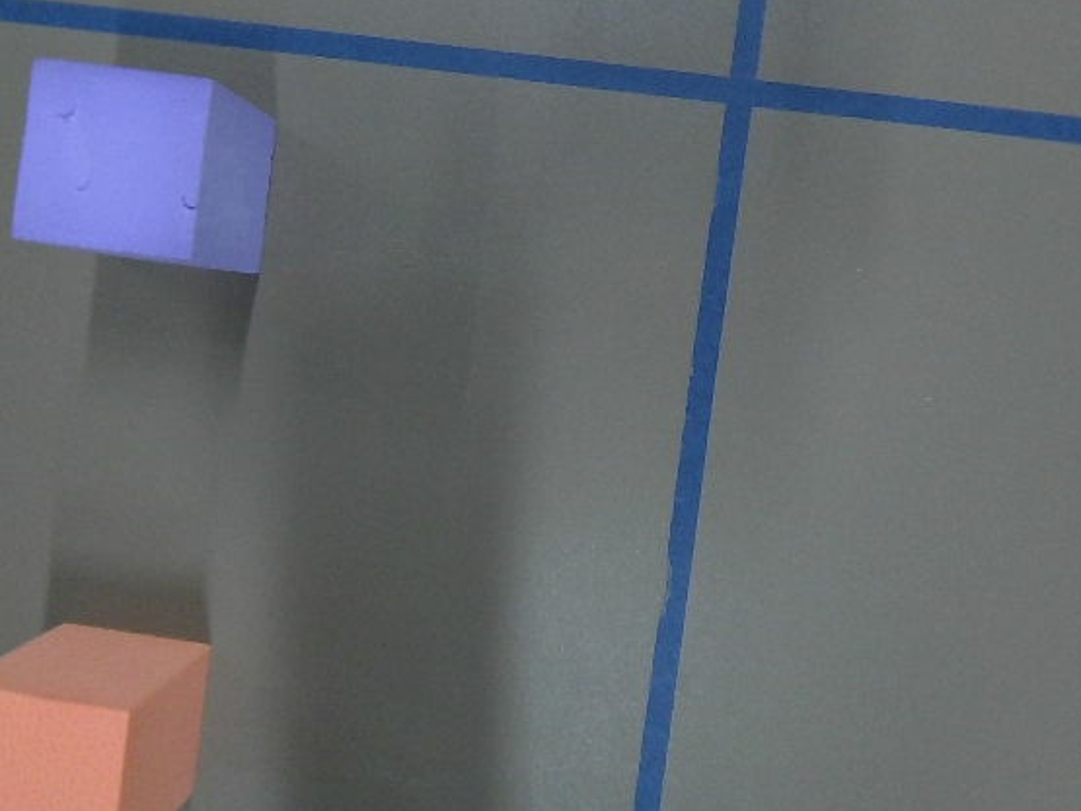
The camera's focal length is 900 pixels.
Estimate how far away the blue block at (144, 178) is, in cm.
29.0
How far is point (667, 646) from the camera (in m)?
0.353
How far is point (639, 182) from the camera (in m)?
0.349
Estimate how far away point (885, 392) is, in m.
0.349
